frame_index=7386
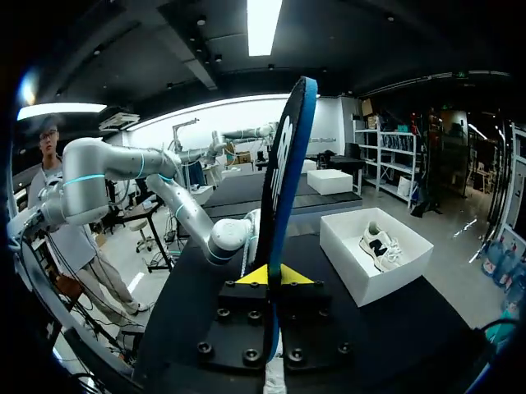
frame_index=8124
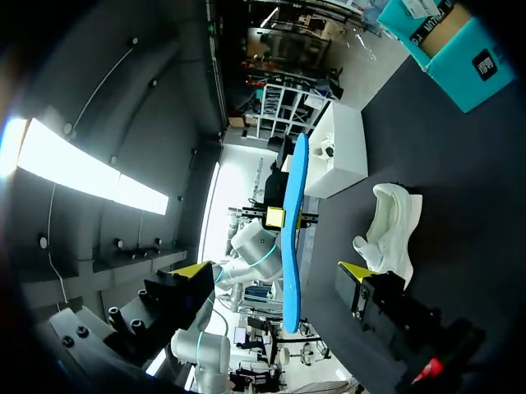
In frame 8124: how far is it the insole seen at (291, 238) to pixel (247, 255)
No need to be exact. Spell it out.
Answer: thirty centimetres
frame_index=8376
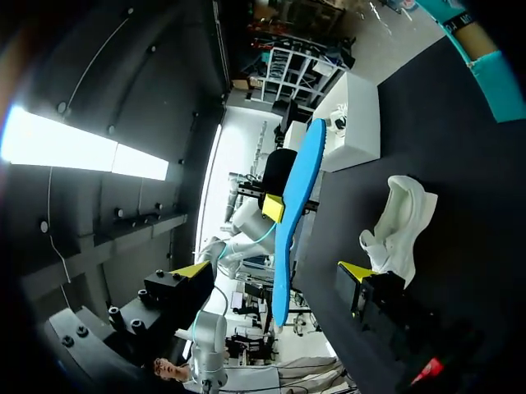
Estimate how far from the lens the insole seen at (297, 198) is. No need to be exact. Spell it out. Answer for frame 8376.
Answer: sixteen centimetres
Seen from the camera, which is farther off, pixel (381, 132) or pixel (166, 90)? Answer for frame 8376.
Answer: pixel (166, 90)
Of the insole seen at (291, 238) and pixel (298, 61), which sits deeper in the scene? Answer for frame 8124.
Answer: pixel (298, 61)
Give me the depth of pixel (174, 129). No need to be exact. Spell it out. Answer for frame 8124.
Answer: three hundred twenty-six centimetres
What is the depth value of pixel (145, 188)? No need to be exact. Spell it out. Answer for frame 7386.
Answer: three hundred fifty-six centimetres
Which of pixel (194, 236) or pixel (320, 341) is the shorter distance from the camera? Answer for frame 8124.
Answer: pixel (320, 341)
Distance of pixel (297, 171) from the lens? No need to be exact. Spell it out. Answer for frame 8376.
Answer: nineteen centimetres
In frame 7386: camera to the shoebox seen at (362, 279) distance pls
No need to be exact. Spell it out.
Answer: thirty-nine centimetres
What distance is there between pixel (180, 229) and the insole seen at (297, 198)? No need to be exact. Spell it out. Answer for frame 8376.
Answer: five hundred thirty centimetres
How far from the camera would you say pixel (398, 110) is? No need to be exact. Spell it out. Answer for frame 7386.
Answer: two hundred twenty-nine centimetres
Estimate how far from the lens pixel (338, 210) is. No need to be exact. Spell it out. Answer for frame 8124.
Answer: seventy-three centimetres
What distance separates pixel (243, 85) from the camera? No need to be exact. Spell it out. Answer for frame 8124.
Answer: two hundred eighty-seven centimetres
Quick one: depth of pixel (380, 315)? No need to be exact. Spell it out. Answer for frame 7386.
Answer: thirty-five centimetres
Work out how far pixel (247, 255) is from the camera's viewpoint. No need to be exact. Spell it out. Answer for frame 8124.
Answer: forty-five centimetres
